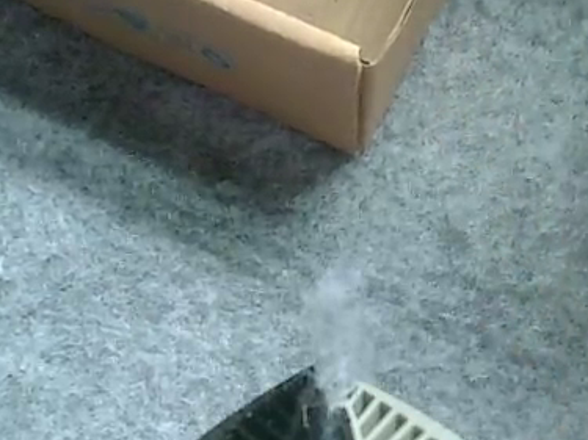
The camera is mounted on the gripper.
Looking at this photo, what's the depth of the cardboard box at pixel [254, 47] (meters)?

0.161 m

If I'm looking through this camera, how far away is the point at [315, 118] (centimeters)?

18.2 cm

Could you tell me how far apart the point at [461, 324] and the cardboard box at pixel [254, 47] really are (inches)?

3.4 in

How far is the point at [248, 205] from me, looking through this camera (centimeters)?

19.4 cm

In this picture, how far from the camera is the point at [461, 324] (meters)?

0.180 m

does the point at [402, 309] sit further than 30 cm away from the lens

no

